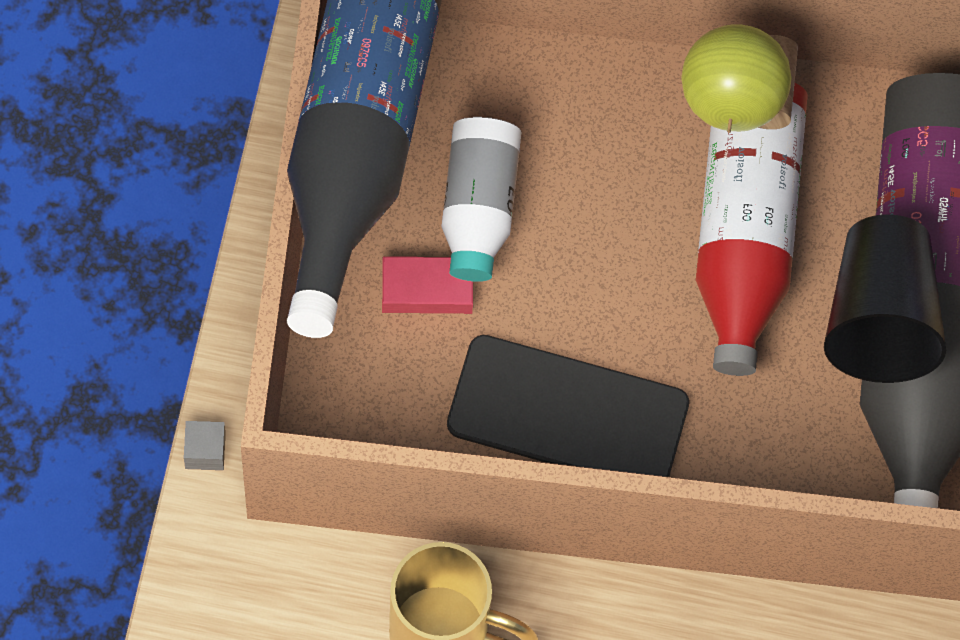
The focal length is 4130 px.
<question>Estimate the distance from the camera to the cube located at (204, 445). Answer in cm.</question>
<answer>284 centimetres, roughly.</answer>
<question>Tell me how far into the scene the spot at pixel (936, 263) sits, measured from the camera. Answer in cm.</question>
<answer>Roughly 283 centimetres from the viewpoint.</answer>
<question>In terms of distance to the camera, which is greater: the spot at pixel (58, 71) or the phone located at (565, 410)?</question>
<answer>the spot at pixel (58, 71)</answer>
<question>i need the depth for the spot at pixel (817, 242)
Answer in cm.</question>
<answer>About 293 centimetres from the camera.</answer>
